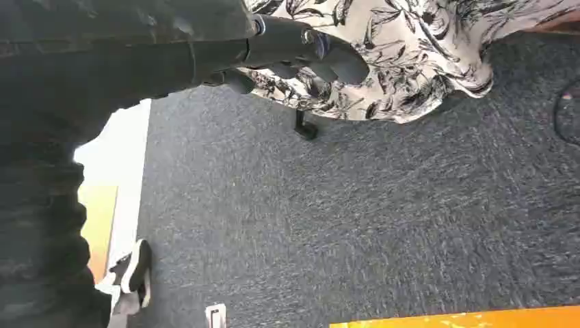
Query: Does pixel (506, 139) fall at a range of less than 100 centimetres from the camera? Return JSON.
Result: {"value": true}
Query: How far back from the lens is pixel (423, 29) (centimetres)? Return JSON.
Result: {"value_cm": 32}
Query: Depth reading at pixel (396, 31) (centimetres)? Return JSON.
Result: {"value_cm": 36}
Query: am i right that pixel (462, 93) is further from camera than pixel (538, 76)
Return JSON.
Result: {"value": true}
